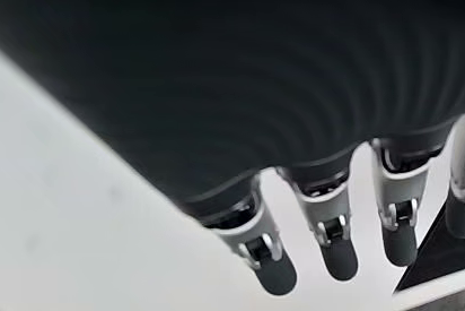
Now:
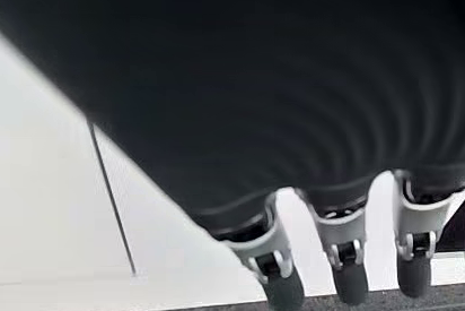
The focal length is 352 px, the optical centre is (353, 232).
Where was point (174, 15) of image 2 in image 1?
on the gripper
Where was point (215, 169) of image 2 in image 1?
on the gripper
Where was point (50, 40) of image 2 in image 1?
on the gripper
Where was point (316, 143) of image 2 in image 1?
on the gripper
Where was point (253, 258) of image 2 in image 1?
on the gripper
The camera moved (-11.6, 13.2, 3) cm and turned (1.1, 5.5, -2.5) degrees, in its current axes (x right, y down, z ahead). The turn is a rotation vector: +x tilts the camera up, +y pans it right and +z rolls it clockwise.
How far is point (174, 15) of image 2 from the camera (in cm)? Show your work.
In image 1: it moves with the camera, so can't triangulate
Estimated depth ≈ 4.3 cm
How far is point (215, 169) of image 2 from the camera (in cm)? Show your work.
In image 1: it moves with the camera, so can't triangulate
Estimated depth ≈ 6.3 cm
